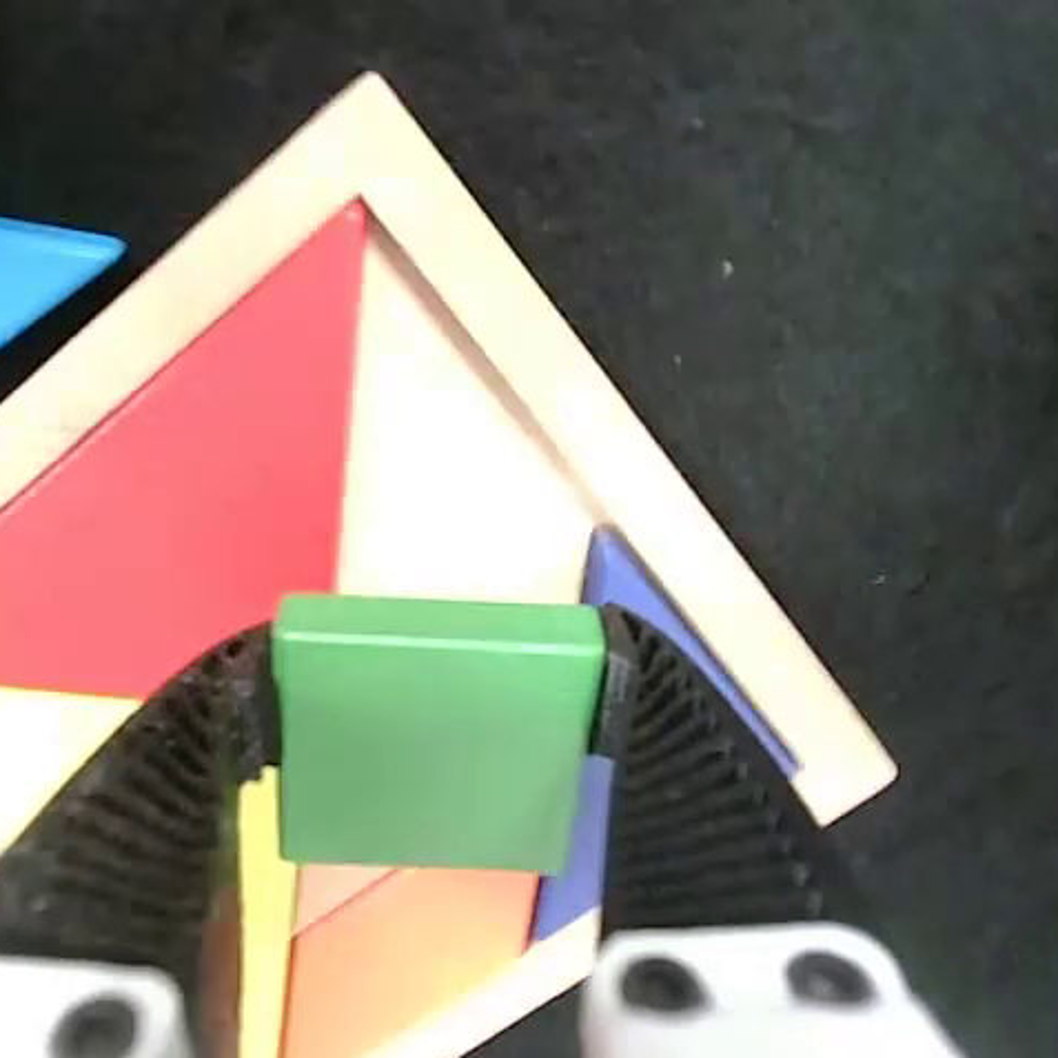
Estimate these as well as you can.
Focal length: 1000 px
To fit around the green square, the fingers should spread four centimetres.
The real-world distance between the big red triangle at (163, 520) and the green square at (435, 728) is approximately five centimetres.
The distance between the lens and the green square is twelve centimetres.
